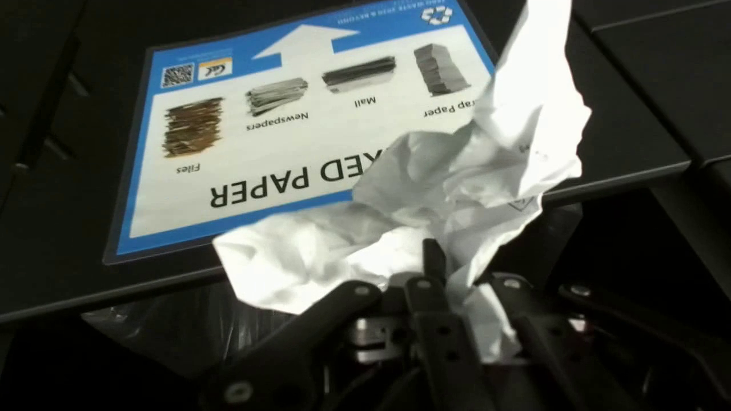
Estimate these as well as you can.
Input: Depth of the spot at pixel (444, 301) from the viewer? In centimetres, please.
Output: 12.0cm.
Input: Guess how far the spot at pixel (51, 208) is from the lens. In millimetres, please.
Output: 298mm.
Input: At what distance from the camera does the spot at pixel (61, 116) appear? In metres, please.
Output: 0.358m.
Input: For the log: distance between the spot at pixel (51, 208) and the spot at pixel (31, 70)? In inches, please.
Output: 7.8in.
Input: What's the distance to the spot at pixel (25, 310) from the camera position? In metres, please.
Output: 0.255m.
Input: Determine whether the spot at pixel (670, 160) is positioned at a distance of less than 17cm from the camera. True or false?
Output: False.
